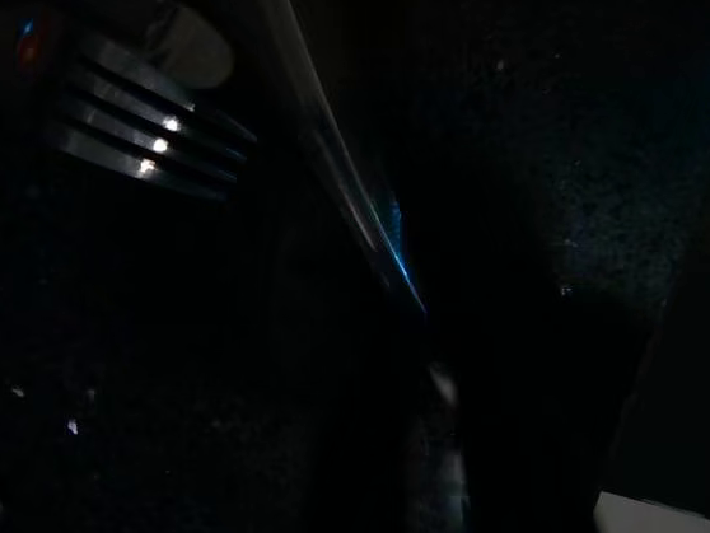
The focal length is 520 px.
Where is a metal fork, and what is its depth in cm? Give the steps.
Pixel: (122, 117)
Edge pixels: (64, 85), (238, 172)
Span in pixels = √((238 - 64)² + (172 - 85)²) = 195 px
True span ≈ 4.0 cm
Distance = focal length × true span / span in pixels = 520 × 4.0 / 195 = 10.7 cm
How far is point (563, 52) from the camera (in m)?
0.100
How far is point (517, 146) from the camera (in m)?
0.103
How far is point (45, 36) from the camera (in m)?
0.105
